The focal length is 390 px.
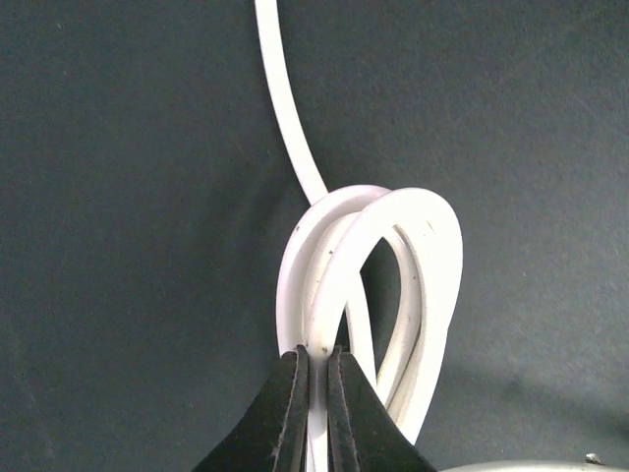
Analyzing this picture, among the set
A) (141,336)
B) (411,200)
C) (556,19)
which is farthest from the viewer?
(141,336)

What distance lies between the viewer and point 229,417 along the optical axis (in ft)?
0.486

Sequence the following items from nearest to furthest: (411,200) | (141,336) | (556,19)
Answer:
(411,200) → (556,19) → (141,336)

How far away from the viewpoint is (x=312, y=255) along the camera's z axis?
0.105 metres

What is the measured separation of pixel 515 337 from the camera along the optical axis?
137mm

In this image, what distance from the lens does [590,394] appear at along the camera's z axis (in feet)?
0.449

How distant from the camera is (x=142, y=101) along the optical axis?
13.7 cm

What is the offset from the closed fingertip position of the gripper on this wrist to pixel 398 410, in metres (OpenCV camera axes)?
(0.024, 0.017, 0.016)

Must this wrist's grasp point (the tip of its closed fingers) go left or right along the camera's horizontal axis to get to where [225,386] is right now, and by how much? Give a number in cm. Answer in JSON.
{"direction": "left", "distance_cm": 3.5}

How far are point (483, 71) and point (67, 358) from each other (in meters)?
0.187

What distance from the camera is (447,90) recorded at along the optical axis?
129 millimetres

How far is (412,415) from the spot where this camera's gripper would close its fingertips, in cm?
3.4

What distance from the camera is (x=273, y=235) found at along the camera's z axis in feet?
0.456

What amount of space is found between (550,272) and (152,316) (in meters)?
0.145

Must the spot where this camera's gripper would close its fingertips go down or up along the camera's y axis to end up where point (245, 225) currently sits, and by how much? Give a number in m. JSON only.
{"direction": "up", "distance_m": 0.038}

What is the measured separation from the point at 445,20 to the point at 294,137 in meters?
0.063

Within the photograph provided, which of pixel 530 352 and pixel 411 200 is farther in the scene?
pixel 530 352

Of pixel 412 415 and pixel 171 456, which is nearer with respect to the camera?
pixel 412 415

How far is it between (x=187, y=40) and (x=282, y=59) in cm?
3.6

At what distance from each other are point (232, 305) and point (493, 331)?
0.312ft

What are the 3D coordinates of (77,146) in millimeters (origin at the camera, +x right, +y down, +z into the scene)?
(-88, -34, 141)

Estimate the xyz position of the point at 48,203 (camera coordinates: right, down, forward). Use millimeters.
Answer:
(-101, -14, 144)

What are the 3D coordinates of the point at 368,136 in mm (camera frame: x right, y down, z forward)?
(18, -35, 133)

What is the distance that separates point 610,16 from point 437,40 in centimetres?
5.5

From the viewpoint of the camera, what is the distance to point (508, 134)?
0.129m

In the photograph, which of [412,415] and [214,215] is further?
[214,215]

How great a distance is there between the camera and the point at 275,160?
13.6 cm
